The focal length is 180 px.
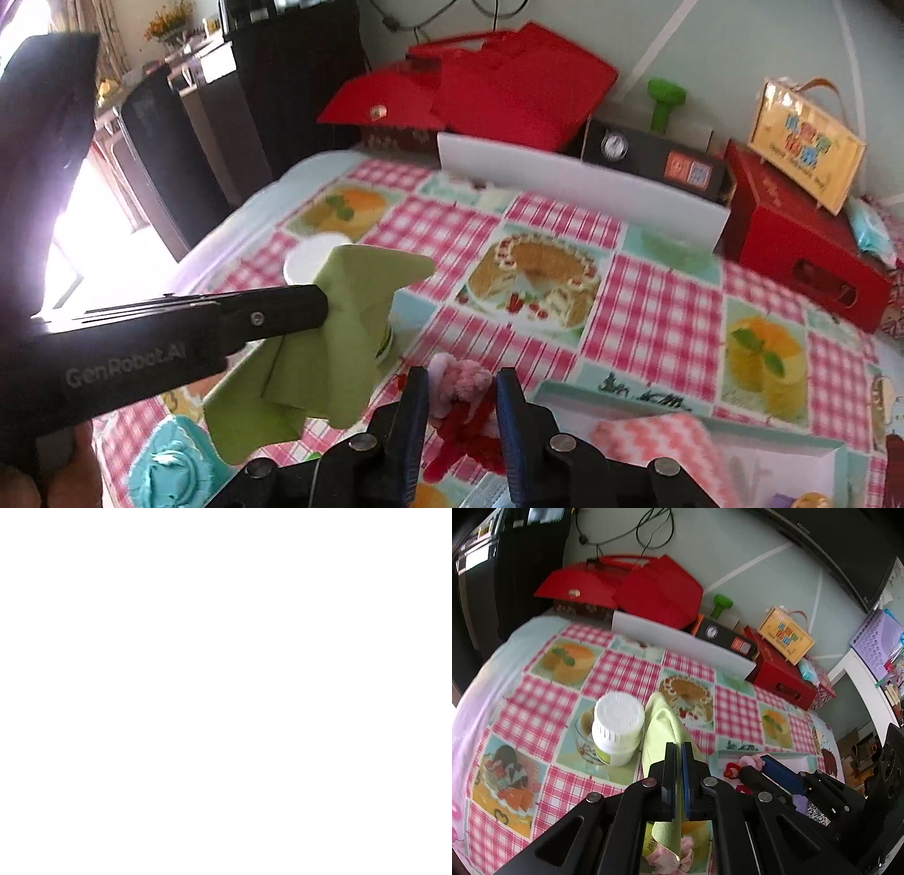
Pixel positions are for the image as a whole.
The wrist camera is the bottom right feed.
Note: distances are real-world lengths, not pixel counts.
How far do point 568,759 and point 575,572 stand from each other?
1.809 feet

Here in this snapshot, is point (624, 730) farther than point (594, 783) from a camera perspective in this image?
No

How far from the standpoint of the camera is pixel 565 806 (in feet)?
0.51

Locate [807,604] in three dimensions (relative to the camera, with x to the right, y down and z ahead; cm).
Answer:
(54.8, -38.1, 53.9)

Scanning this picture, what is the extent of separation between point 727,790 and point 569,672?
0.31 metres

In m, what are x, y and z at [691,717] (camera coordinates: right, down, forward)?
(0.024, 0.046, 0.313)

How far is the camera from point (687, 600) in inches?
16.76

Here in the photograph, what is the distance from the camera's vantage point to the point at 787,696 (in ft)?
1.83

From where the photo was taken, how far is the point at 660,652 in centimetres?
38.5

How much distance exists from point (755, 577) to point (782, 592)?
12.6cm

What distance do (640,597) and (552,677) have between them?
0.26 m

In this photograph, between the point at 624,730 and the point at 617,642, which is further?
the point at 617,642

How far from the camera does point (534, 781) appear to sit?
6.02 inches

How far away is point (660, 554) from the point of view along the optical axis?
506 millimetres

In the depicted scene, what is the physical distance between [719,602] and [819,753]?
60.9 centimetres

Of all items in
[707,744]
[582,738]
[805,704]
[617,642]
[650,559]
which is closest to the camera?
[582,738]

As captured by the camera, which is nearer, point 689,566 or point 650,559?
point 650,559

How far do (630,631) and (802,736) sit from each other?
1.801 ft

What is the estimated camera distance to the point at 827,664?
70.5 centimetres

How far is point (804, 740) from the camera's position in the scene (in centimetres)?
39.8

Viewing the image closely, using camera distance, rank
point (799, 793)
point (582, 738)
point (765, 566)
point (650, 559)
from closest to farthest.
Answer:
point (799, 793) → point (582, 738) → point (650, 559) → point (765, 566)

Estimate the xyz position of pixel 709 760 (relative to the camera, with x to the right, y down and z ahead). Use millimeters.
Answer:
(51, 109, 262)

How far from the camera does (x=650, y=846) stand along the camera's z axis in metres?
0.14
